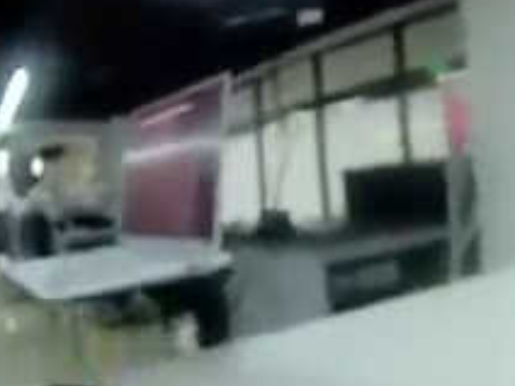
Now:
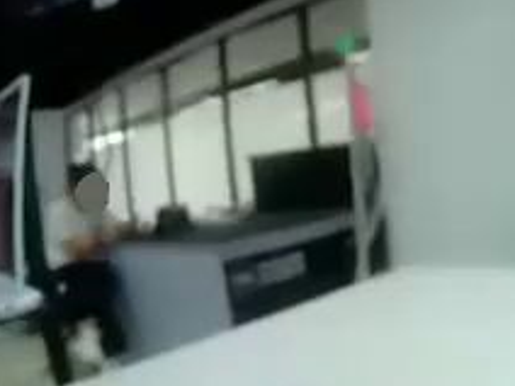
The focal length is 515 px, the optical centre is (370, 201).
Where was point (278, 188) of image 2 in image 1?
[370, 200]
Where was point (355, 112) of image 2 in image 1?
[451, 130]
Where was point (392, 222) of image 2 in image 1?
[485, 233]
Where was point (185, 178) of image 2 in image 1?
[277, 188]
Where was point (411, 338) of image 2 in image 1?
out of view
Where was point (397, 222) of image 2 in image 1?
[489, 233]
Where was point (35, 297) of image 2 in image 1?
[227, 259]
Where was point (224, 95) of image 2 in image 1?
[317, 109]
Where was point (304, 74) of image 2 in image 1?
[398, 91]
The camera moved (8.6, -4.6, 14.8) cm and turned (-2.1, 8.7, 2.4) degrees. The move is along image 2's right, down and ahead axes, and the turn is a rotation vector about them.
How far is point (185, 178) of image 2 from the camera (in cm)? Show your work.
Same point in image 1: (277, 188)
Lens distortion: too large to triangulate
Estimated depth ≈ 467.0 cm
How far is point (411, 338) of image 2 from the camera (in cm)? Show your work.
Same point in image 1: out of view, so can't triangulate
Estimated depth ≈ 68.6 cm
